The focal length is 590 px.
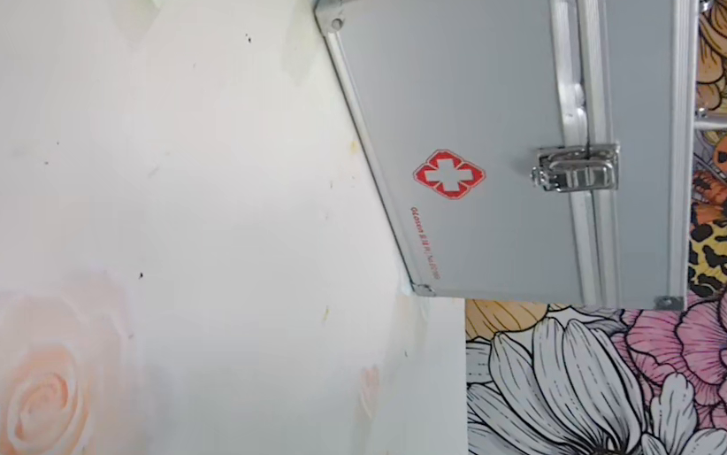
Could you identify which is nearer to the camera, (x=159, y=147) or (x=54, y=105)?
(x=54, y=105)

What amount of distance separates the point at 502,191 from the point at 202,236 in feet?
0.76

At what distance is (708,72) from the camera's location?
704 millimetres

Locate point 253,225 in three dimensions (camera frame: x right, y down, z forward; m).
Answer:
(-0.052, -0.001, 0.279)

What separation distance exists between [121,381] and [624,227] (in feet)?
1.06

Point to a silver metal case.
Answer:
(512, 81)

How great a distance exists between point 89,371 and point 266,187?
0.14 metres

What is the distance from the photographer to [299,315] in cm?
32.2

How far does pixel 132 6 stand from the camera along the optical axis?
19.8 cm

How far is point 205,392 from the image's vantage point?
0.24m

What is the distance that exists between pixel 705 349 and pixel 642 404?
7.3cm

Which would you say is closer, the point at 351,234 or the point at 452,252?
the point at 351,234

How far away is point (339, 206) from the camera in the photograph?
0.38 metres

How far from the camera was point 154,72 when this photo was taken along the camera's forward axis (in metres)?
0.21

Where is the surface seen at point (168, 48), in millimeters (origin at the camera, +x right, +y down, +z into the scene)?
(-74, -65, 218)

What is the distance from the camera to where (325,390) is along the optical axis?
1.151 feet

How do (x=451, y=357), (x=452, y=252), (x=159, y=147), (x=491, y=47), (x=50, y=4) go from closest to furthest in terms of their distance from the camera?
(x=50, y=4) < (x=159, y=147) < (x=491, y=47) < (x=452, y=252) < (x=451, y=357)

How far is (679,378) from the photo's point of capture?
710mm
